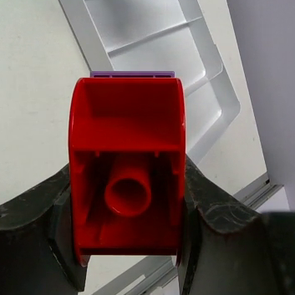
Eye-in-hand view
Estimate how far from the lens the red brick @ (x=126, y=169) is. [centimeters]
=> It's roughly 9.6 cm from the lens.
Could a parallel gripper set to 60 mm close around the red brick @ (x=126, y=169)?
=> yes
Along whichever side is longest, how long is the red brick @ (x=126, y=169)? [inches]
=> It comes to about 2.2 in.
